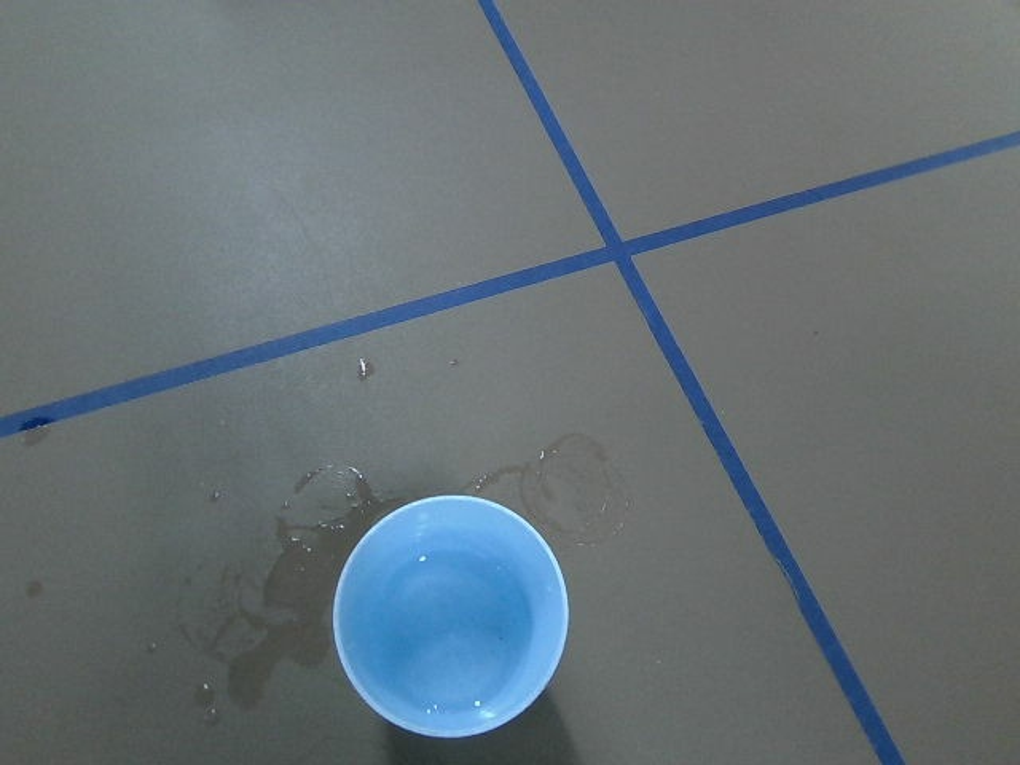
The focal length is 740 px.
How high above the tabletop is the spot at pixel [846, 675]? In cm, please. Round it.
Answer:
0cm
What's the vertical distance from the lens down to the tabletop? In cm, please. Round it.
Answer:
34cm
